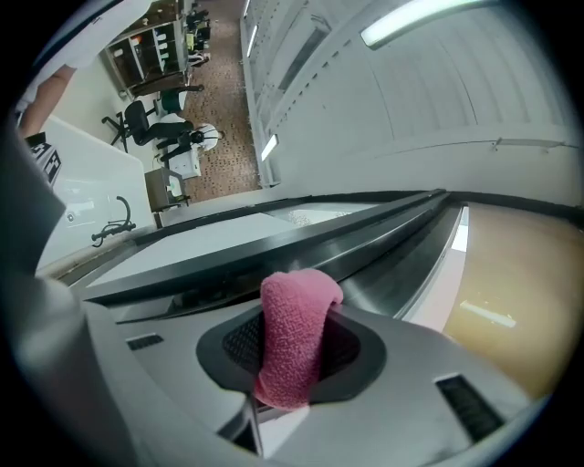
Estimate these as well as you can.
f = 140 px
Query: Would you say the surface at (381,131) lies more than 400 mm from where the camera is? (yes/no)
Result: yes
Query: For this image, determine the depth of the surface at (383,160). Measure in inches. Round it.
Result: 35 in
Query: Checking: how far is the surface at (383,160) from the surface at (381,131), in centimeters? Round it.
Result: 24 cm
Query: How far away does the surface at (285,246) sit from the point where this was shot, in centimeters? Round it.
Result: 17 cm
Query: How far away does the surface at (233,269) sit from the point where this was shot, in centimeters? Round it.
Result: 14 cm
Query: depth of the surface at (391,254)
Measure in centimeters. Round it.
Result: 18 cm
